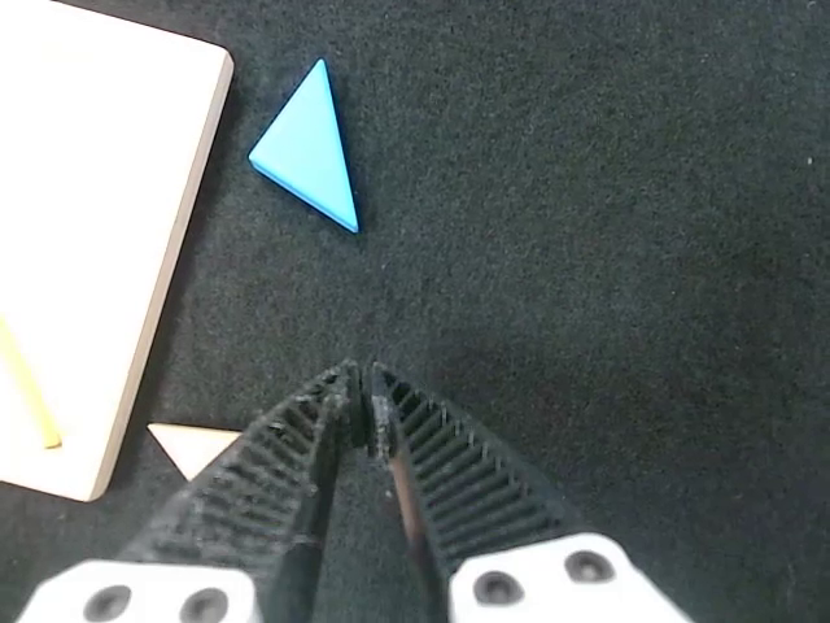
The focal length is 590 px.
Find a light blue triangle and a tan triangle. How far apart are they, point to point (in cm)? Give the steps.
Light blue triangle: pixel (309, 148), depth ≈ 15.5 cm
Tan triangle: pixel (196, 448), depth ≈ 14.6 cm
Gap in the image plane ≈ 8.1 cm
Depth gap = 15.5 − 14.6 = 0.9 cm
Straight-line distance = √(gap in the image plane² + depth gap²) = √(8.1² + 0.9²) = 8.1 cm
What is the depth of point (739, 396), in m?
0.16
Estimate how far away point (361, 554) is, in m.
0.15
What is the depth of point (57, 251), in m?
0.15
